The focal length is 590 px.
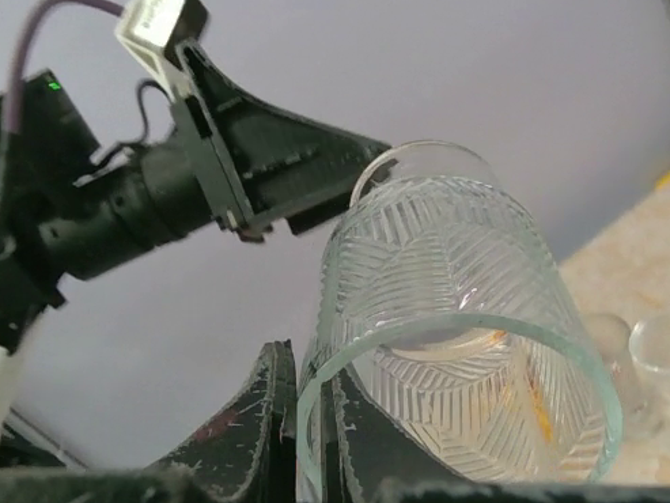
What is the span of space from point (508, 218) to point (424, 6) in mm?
627

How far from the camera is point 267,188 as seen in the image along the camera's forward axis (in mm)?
308

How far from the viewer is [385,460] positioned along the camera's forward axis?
3.02 inches

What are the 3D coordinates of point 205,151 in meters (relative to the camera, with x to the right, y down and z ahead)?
(-0.067, -0.051, 0.304)

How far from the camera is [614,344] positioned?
64.8 centimetres

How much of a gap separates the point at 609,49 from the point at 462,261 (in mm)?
783

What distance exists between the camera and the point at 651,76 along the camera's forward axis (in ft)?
2.69

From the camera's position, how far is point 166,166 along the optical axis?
33.5 cm

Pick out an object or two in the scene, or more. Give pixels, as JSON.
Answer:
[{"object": "ribbed bowl", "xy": [455, 337]}]

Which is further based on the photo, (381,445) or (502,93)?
(502,93)

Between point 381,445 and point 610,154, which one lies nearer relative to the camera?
point 381,445

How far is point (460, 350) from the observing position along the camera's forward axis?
0.17 meters

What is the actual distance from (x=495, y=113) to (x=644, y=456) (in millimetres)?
448

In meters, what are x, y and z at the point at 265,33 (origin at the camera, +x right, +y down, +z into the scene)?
(-0.079, -0.247, 0.674)

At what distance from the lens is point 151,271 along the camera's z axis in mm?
730

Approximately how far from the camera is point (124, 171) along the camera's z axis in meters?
0.34

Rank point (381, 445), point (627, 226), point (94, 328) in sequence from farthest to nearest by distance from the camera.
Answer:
point (627, 226) > point (94, 328) > point (381, 445)

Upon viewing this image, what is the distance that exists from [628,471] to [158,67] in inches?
20.54
